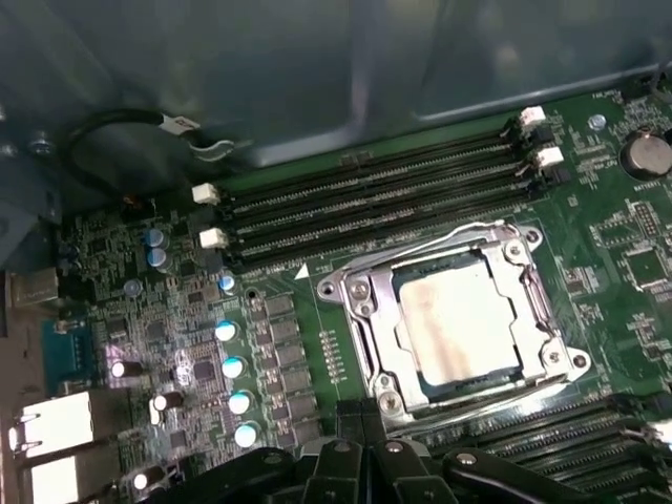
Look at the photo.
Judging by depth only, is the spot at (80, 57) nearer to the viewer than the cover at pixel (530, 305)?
Yes.
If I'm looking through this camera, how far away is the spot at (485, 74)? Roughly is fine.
Roughly 17 centimetres.
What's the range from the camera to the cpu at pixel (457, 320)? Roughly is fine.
Roughly 17 centimetres.
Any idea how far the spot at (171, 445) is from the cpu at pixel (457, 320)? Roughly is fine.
Roughly 12 centimetres.
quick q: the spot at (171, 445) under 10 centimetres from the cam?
No.
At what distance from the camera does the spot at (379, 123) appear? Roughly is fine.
Roughly 19 centimetres.
